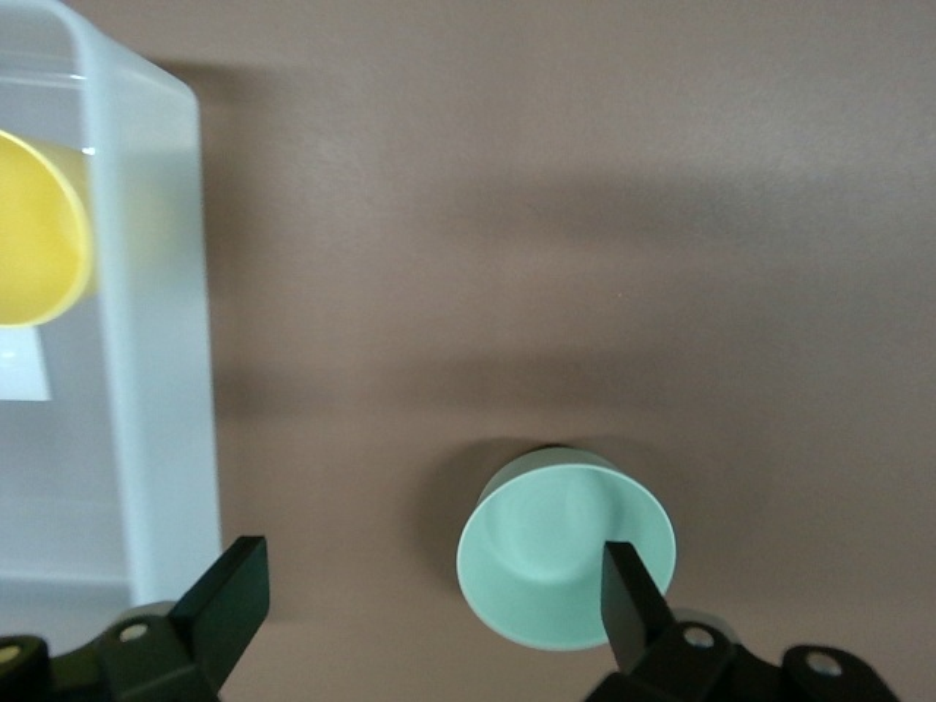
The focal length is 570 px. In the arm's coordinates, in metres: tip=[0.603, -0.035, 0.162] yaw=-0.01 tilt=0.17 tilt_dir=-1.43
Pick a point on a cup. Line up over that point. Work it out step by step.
Cup: pixel (47, 247)
Spot straight below the gripper: (446, 392)
Offset right in the picture ≈ -0.196 m
Offset up in the picture ≈ 0.088 m
Picture right, in the arm's axes = (cos(yaw), sin(yaw)) = (cos(-0.01), sin(-0.01)) = (1.000, -0.010)
Picture up, in the arm's axes = (-sin(yaw), cos(yaw)) = (0.010, 1.000)
Move = offset right × picture right + offset up × picture up = -0.196 × (1.000, -0.010) + 0.088 × (0.010, 1.000) = (-0.195, 0.090) m
Target = tip + move = (0.603, -0.035) + (-0.195, 0.090) = (0.408, 0.055) m
Length of the move = √((-0.195)² + 0.090²) = 0.215 m
Already lined up (within 0.02 m)? 0.215 ≥ 0.02, so no
